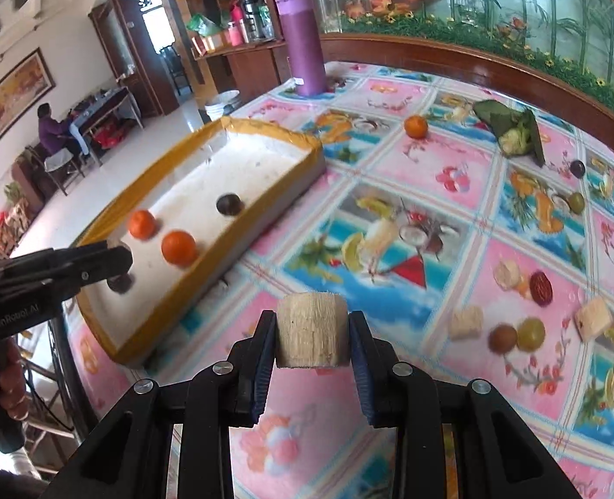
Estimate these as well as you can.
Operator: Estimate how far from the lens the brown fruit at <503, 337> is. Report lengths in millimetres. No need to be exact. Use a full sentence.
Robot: From the lens, the brown fruit at <503, 337> is about 136mm away.
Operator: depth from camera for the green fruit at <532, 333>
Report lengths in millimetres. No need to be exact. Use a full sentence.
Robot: The green fruit at <532, 333> lies at roughly 129mm from the camera.
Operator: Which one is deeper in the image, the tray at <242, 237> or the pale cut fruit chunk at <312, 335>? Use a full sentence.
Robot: Of the pale cut fruit chunk at <312, 335> and the tray at <242, 237>, the more remote from the camera is the tray.
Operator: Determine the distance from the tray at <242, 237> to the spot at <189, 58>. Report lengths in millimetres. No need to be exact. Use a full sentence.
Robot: The direct distance between the tray at <242, 237> and the spot at <189, 58> works out to 2329mm.
